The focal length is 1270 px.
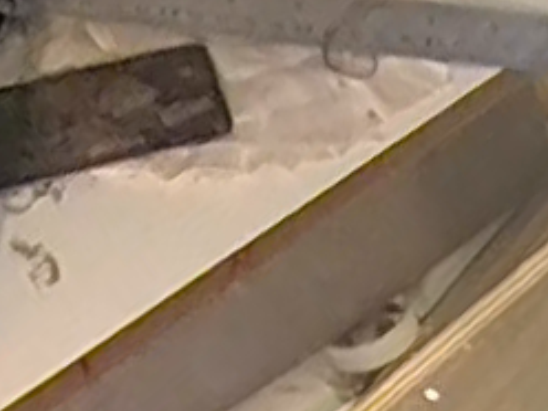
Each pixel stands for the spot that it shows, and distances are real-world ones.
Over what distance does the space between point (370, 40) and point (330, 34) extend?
15 millimetres

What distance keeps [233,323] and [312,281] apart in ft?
0.256

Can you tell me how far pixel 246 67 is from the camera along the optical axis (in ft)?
1.522

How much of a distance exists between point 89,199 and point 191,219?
3.6 cm

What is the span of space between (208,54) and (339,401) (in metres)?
0.657

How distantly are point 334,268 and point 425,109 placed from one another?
62.6 cm

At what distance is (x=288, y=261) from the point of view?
106.7 centimetres

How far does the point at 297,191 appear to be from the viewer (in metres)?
0.441

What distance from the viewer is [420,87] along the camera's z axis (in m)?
0.469

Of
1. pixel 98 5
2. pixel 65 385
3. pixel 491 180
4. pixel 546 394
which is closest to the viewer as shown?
pixel 65 385

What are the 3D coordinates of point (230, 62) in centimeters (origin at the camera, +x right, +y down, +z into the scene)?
(-1.6, -5.2, 46.6)

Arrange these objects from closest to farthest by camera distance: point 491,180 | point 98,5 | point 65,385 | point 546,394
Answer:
1. point 65,385
2. point 98,5
3. point 546,394
4. point 491,180

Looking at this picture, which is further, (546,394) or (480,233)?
(480,233)

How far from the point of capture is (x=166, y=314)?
0.427 metres

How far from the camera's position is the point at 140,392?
102.1 cm

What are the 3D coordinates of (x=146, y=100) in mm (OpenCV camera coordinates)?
(-45, -37, 453)

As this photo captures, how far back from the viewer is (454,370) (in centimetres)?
105.2

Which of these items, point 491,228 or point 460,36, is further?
point 491,228

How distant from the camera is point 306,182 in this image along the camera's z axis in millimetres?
443

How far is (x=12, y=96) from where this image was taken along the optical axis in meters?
0.455

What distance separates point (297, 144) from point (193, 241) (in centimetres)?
5.4

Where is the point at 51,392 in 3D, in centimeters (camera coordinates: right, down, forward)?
(-7.0, 5.9, 40.6)

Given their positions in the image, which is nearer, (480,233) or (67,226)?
(67,226)
